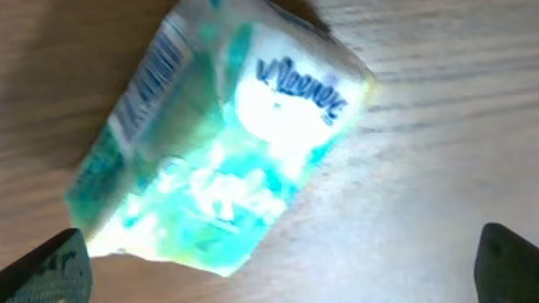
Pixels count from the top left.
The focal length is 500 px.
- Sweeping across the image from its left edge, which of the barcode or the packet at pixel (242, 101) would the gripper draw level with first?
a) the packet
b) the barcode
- b
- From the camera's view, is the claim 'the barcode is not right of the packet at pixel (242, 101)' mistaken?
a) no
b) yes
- a
